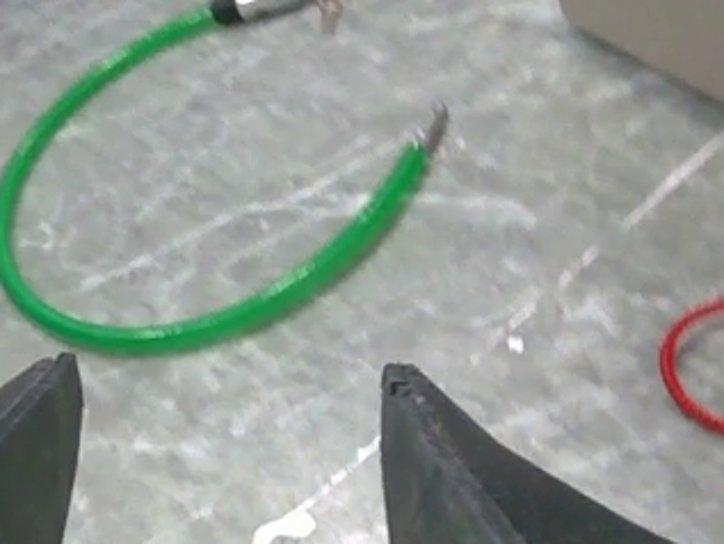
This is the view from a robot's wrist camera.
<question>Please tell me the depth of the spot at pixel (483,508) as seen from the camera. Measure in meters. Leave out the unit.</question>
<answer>0.090</answer>
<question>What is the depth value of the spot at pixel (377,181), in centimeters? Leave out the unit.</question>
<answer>53.7</answer>
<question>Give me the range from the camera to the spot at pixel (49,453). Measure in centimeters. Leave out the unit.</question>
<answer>12.8</answer>
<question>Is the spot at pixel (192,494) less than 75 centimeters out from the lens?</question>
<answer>yes</answer>
